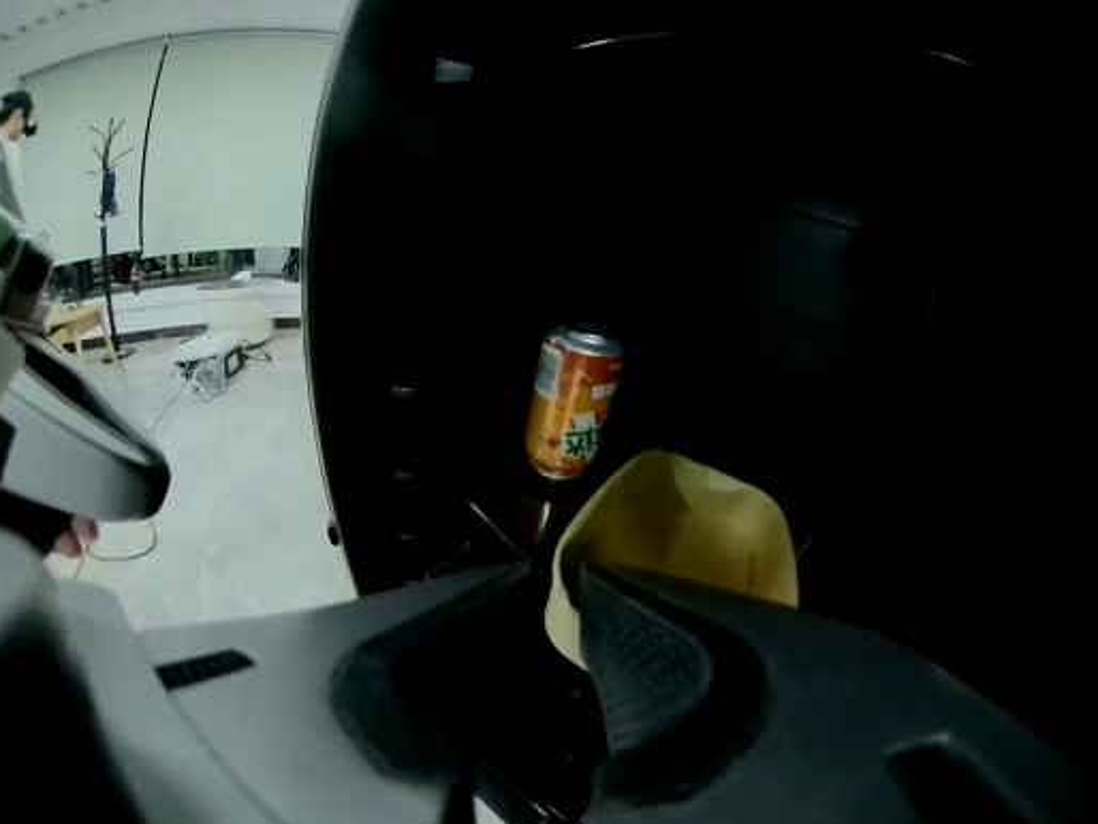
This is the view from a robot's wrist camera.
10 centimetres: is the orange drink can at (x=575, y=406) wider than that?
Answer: no
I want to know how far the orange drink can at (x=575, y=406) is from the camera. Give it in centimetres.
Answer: Maybe 22.2 centimetres.
